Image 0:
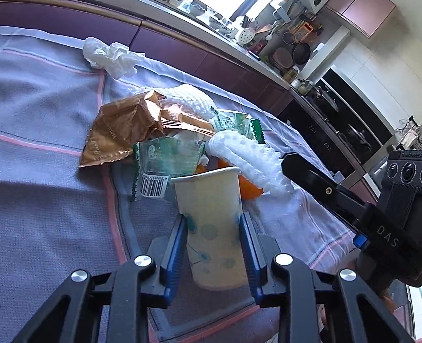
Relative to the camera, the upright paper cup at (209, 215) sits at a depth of 11 centimeters.
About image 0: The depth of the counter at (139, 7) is 45 centimeters.
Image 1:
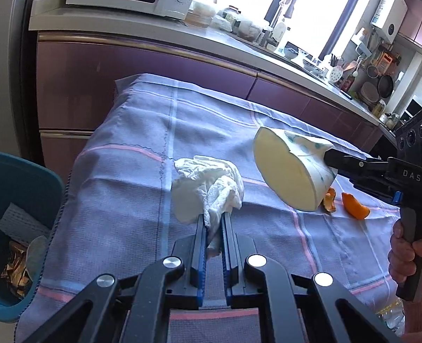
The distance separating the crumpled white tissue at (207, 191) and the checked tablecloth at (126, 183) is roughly 10 centimeters.
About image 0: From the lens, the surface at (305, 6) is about 147 centimeters away.
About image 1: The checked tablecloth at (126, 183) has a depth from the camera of 19 centimeters.
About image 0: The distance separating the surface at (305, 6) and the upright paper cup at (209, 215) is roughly 228 centimeters.
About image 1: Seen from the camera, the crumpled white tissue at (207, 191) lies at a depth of 13 centimeters.
